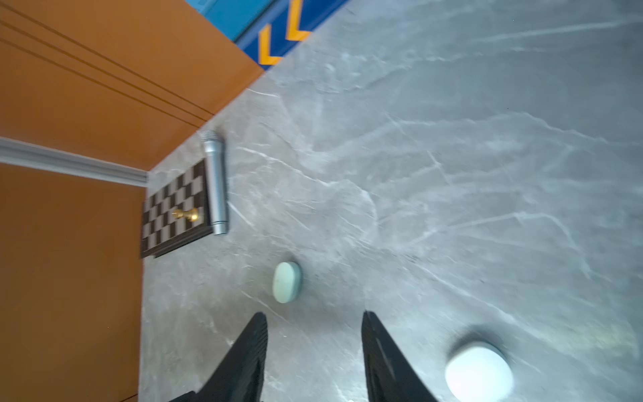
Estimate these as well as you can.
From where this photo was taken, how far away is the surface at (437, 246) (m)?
0.273 m
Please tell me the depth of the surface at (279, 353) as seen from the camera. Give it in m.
0.372 m
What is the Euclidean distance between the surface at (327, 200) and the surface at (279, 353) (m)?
0.250 m
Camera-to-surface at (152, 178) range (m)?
0.754 m
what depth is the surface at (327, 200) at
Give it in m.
0.368 m
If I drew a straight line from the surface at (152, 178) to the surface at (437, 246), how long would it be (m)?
0.848 m
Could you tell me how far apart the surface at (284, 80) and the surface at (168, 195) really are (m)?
0.407 m
